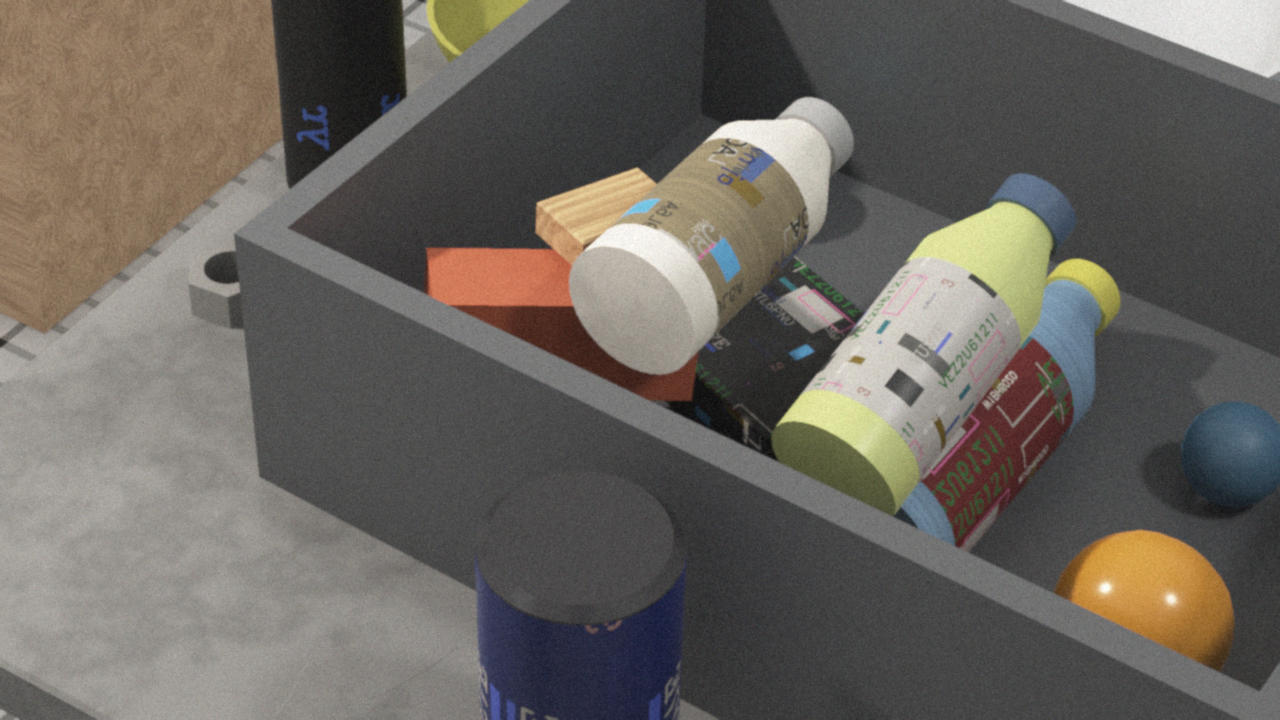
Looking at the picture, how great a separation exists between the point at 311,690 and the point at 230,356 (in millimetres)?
181

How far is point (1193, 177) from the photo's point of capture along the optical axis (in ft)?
3.520

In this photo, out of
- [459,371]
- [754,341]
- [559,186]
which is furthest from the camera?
[559,186]

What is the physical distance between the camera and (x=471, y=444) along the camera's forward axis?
3.117ft

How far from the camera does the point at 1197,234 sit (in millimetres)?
1088

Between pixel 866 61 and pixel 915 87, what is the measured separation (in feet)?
0.079

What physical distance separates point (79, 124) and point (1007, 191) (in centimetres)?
160.2

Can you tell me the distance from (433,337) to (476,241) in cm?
16.2

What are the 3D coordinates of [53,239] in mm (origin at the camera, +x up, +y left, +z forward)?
(109, 529, 2464)

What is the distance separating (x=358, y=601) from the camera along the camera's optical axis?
99.5cm

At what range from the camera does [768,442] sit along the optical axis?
1.020m

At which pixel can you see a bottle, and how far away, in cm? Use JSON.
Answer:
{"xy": [709, 236], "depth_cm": 95.5}

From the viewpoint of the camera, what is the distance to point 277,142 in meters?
2.733

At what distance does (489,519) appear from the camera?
0.857 m

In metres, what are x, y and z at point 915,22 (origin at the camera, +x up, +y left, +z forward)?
(0.137, -0.112, 1.111)

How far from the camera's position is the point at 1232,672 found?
97.3 cm

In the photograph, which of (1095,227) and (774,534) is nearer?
(774,534)
